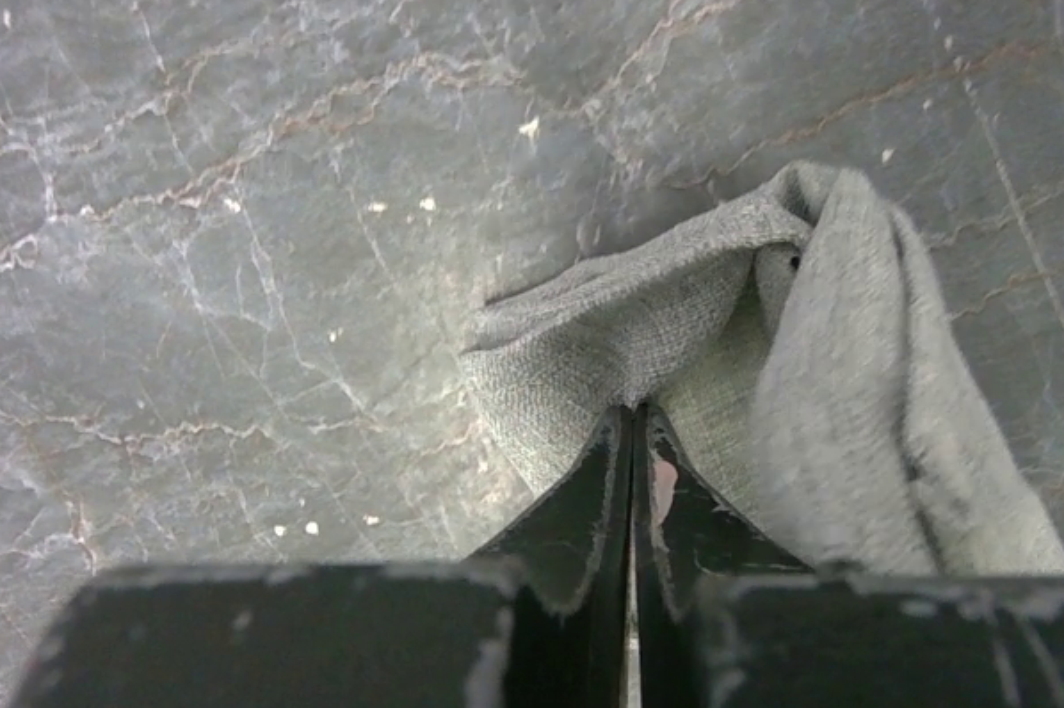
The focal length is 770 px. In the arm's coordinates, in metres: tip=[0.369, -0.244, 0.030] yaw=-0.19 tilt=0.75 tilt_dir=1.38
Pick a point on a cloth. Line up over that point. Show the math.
Cloth: at (765, 322)
Going straight down, the gripper lands at: (634, 405)
Gap right in the picture ≈ 0.027 m
Gap up in the picture ≈ 0.018 m
Picture right, in the arm's axes = (cos(yaw), sin(yaw)) = (cos(-0.19), sin(-0.19)) = (0.982, -0.189)
Picture up, in the arm's axes = (-sin(yaw), cos(yaw)) = (0.189, 0.982)
Move = gap right × picture right + gap up × picture up = 0.027 × (0.982, -0.189) + 0.018 × (0.189, 0.982) = (0.030, 0.013) m
New position = tip + move = (0.369, -0.244) + (0.030, 0.013) = (0.399, -0.231) m
Length of the move = √(0.030² + 0.013²) = 0.033 m
Already lined up (within 0.02 m)? 0.033 ≥ 0.02, so no
